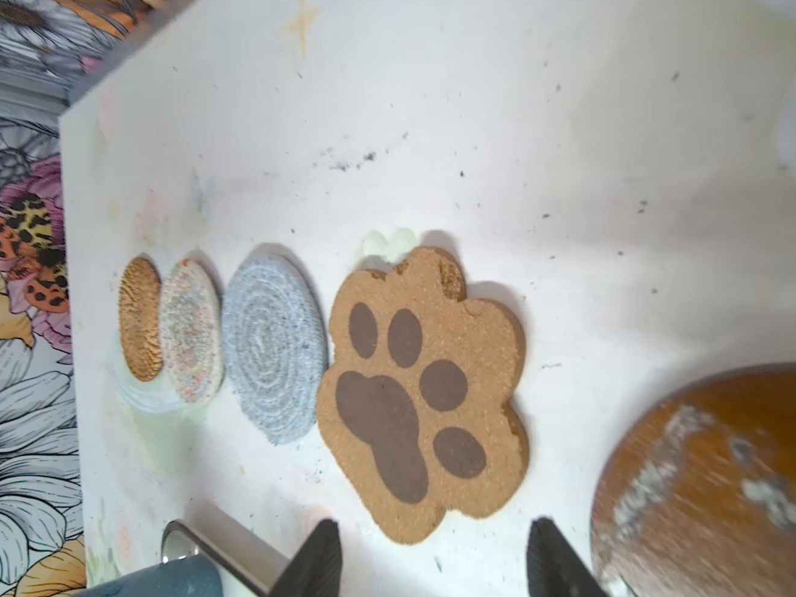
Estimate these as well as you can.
Operator: Looking at the gripper, is the end coaster at (272, 326) off to its left or its right?
Robot: left
Operator: Is the scratched brown disc at (139, 293) located on the left relative to the gripper in this image? (yes/no)
Robot: yes
Operator: how much further does the gripper need to advance to be level with the paw coaster at (422, 432)
In millimeters, please.
Robot: roughly 74 mm
